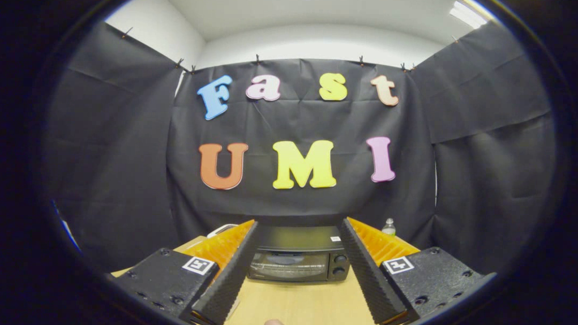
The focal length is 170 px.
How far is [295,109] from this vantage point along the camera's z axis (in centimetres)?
99.1

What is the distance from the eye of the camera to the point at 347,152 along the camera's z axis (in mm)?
921

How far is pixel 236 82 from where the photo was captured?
3.433ft

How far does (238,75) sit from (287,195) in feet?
3.280

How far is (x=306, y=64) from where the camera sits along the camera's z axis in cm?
105.9

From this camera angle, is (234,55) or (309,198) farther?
(234,55)

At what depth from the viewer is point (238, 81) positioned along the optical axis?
3.435ft

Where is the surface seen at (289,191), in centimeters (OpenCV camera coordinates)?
(0.0, 17.2, 88.9)

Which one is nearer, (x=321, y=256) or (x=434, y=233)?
(x=321, y=256)

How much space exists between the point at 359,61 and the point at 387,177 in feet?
3.421

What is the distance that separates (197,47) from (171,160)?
5.870 ft

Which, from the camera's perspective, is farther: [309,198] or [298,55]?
[298,55]

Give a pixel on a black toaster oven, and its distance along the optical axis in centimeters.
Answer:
(297, 260), 42.0 centimeters

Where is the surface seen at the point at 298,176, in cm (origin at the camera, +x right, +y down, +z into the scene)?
(4.9, 8.6, 90.5)

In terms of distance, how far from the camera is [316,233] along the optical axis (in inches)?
22.23

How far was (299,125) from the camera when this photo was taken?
973mm

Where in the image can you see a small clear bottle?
[389,226]

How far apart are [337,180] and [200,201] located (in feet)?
2.556

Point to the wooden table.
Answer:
(303, 306)

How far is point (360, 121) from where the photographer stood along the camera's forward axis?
0.950 meters
